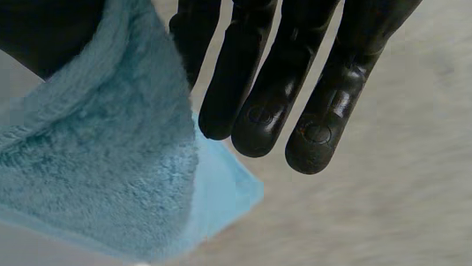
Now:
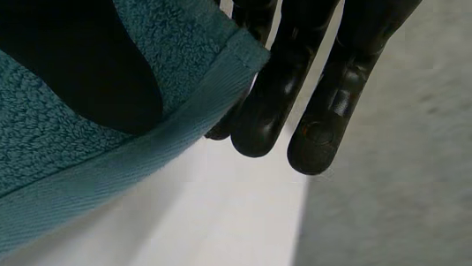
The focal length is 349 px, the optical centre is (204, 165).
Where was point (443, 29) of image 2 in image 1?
out of view
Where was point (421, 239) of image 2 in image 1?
out of view
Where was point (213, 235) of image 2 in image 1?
out of view
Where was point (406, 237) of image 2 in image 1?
out of view
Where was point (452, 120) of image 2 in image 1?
out of view
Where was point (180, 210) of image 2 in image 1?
out of view
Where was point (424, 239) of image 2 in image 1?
out of view
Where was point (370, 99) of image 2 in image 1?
out of view
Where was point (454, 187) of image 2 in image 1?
out of view
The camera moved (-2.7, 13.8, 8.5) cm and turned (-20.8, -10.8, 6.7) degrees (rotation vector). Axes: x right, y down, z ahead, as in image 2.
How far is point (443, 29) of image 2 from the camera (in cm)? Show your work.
Match in image 1: out of view, so can't triangulate
Depth by eye ~ 48.0 cm
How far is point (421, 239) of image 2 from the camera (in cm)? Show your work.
Match in image 1: out of view, so can't triangulate
Depth by eye ~ 62.8 cm
